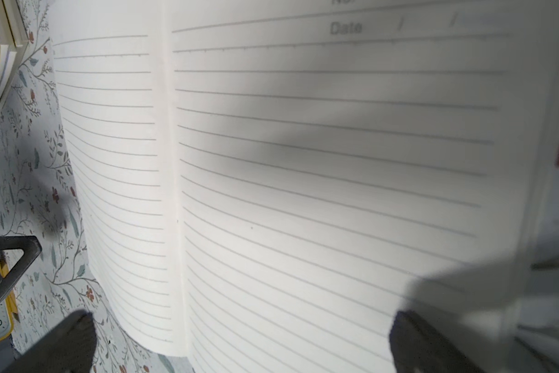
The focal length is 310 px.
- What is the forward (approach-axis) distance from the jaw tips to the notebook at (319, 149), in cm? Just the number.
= 3.9
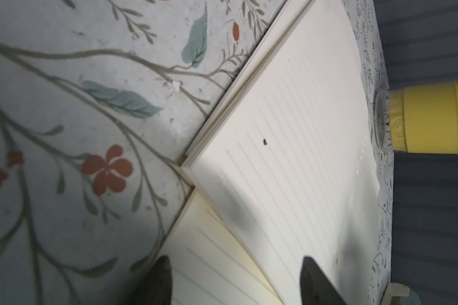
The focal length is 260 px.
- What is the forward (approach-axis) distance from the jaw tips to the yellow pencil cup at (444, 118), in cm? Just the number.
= 29.6
